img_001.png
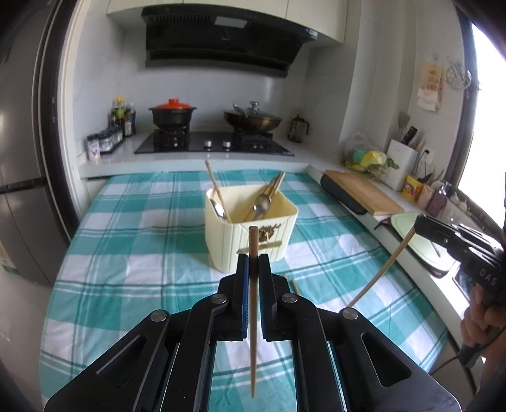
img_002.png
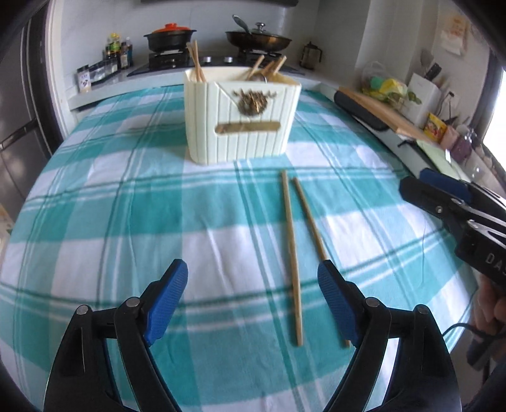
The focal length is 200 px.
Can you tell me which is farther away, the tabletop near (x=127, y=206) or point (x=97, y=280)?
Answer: The tabletop near (x=127, y=206).
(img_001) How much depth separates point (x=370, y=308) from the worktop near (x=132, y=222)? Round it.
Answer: 5 inches.
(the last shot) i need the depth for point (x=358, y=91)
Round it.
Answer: 29 inches.
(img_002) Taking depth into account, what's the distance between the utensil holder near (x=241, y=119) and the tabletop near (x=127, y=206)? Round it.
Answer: 7 inches.
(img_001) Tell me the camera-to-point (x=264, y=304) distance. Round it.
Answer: 3 inches.
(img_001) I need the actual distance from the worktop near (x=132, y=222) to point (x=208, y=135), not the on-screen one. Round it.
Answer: 29 inches.
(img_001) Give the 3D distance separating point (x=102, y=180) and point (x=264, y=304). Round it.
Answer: 33 inches.
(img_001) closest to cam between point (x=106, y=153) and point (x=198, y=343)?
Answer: Point (x=198, y=343).
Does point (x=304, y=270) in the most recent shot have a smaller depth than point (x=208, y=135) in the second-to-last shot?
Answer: Yes.
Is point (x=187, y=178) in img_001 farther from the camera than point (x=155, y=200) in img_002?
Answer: Yes.
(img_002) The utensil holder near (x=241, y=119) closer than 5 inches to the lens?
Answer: No.
